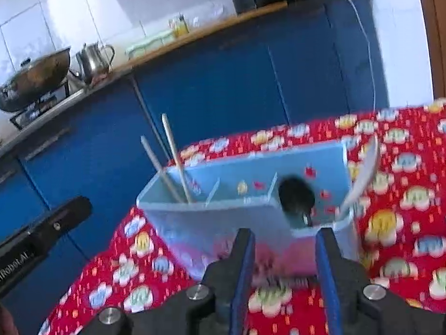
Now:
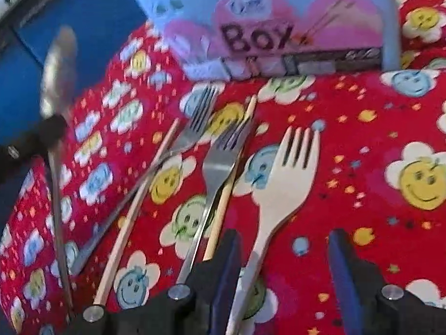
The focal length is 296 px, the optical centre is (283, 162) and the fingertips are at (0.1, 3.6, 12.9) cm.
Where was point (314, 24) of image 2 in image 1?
[290, 258]
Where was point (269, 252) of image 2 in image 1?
out of view
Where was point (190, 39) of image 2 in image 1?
[192, 256]
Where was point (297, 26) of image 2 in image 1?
[277, 261]
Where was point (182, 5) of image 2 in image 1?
[185, 234]
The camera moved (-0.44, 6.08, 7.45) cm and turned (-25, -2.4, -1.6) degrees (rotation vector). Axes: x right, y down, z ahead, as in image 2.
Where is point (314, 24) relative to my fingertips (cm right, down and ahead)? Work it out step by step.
In image 1: (290, 258)
Lens distortion: too large to triangulate
Depth by eye ~ 17.3 cm
Right of the camera ~ 2.0 cm
Down from the camera ~ -8.7 cm
From the fingertips = (right, down, depth) - fingertips = (2.0, -8.7, 17.3) - (0.1, 3.6, 12.9) = (1.9, -12.3, 4.4) cm
Between the fingers? no
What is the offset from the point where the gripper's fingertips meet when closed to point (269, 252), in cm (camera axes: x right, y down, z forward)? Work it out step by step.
In image 1: out of view, so can't triangulate
Depth by eye ~ 14.1 cm
Right of the camera ~ -0.7 cm
Down from the camera ~ 4.5 cm
From the fingertips = (right, down, depth) - fingertips = (-0.7, 4.5, 14.1) - (0.1, 3.6, 12.9) = (-0.8, 0.9, 1.2) cm
Between the fingers? maybe
